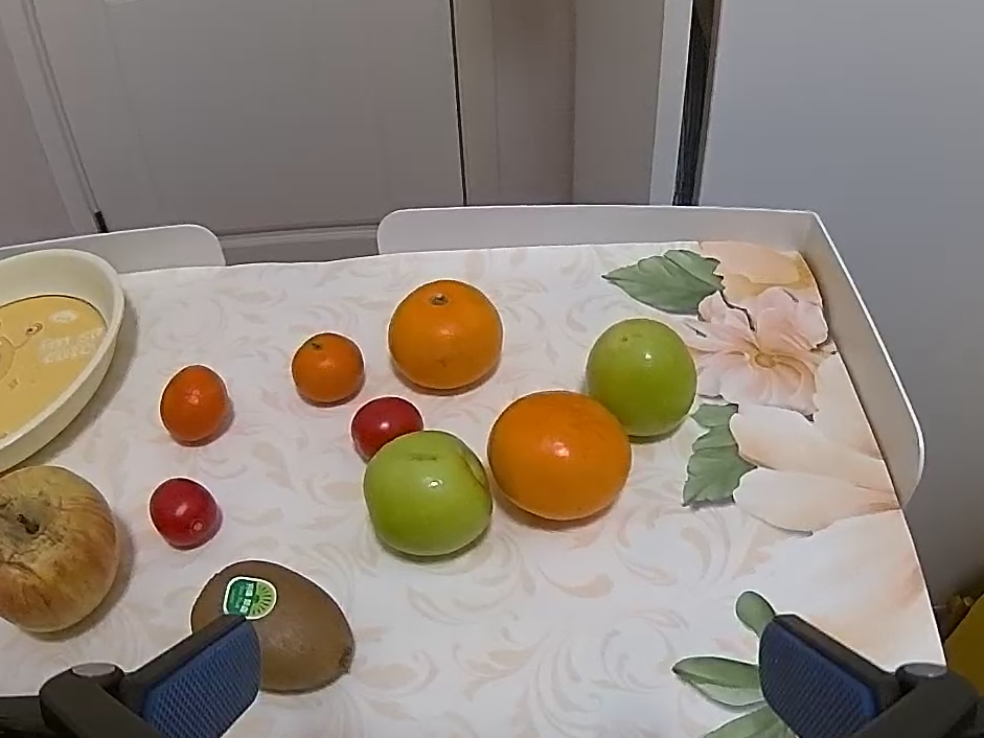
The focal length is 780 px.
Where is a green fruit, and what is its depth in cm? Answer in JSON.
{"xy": [641, 372], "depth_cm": 34.8}
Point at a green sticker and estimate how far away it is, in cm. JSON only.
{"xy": [258, 595], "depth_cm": 28.3}
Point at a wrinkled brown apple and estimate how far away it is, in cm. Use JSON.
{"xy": [43, 552], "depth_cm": 27.6}
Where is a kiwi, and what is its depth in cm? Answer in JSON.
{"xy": [304, 632], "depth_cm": 27.9}
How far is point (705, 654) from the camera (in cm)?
29.9
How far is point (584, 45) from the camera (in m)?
0.993
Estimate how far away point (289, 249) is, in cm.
150.2
